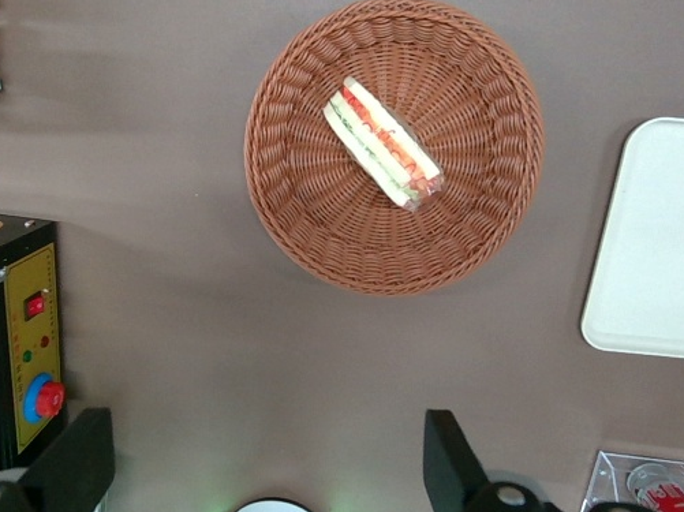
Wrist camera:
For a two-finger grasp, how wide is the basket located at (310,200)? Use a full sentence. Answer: The real width of the basket located at (310,200) is roughly 289 mm.
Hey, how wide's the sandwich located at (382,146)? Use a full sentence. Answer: A gripper closing on the sandwich located at (382,146) needs an opening of about 51 mm.
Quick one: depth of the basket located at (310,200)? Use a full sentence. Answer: The estimated depth of the basket located at (310,200) from the camera is 587 mm.
